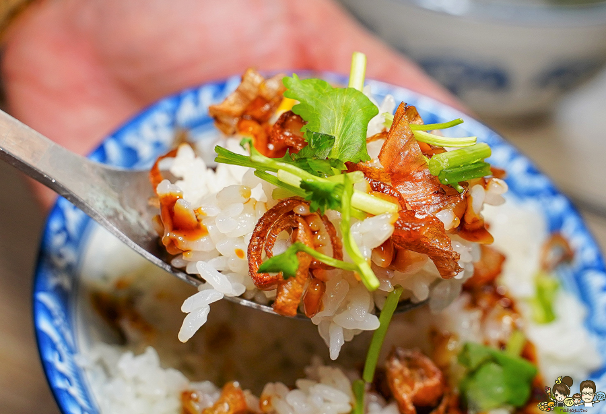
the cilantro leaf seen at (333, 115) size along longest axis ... 0.022 metres
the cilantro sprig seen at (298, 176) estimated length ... 0.034 metres
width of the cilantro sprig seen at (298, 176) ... 0.005 metres
